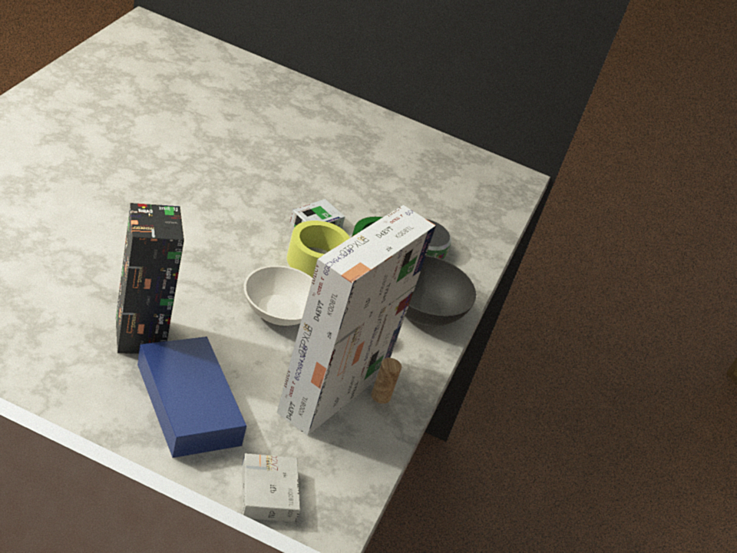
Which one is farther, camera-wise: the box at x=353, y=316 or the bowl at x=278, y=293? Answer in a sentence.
That's the bowl.
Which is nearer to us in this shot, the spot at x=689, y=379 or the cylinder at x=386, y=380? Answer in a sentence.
That's the cylinder at x=386, y=380.
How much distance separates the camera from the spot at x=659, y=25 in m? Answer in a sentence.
It's about 5.02 m away.
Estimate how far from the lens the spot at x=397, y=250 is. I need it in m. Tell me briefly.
Close to 1.44 m.
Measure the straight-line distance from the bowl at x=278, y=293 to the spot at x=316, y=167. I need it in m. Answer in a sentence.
My estimate is 0.38 m.
